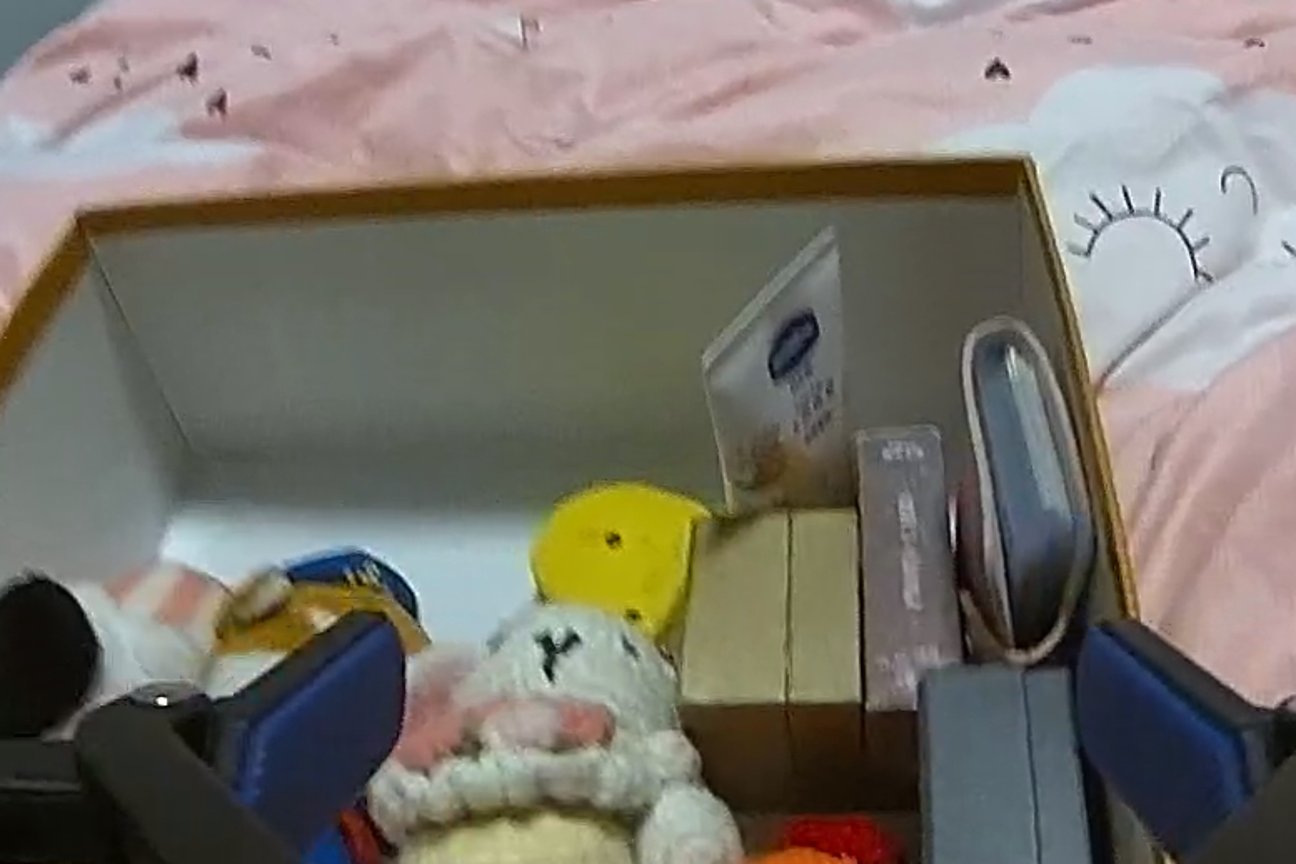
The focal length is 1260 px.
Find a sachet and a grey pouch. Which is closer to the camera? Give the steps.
Sachet: at (786, 397), depth ≈ 31.7 cm
Grey pouch: at (1028, 481), depth ≈ 26.7 cm
Compare the depths: 26.7 < 31.7
Closer: grey pouch
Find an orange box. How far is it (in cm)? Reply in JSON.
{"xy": [536, 189], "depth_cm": 34.3}
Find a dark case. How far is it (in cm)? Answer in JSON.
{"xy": [1011, 798], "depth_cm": 23.6}
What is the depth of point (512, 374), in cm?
39.3
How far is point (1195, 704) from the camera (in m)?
0.105
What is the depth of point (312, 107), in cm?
53.6
